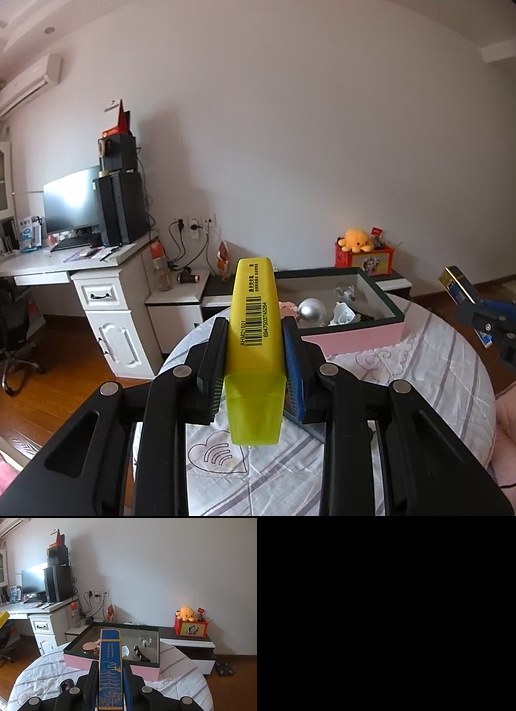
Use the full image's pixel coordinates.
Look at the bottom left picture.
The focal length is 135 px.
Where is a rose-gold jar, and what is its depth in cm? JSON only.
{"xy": [90, 647], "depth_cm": 39.3}
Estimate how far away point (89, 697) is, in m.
0.074
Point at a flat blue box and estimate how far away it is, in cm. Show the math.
Position in the image: (111, 669)
Edges: (99, 670), (122, 671)
Span in pixels = sqrt((122 - 99)^2 + (671 - 670)^2) = 23 px
Real span: about 1.8 cm
Depth = focal length * real span / span in pixels = 135 * 1.8 / 23 = 10.6 cm
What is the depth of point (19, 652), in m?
1.751
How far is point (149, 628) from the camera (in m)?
0.513
